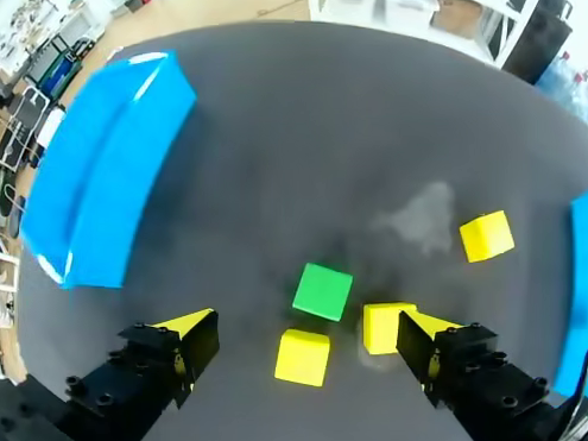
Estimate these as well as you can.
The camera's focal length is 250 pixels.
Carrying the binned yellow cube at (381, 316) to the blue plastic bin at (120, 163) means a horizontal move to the left in the frame.
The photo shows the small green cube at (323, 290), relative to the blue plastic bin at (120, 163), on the right.
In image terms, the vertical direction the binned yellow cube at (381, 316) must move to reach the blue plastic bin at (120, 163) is up.
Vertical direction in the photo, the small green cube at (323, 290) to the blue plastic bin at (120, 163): up.
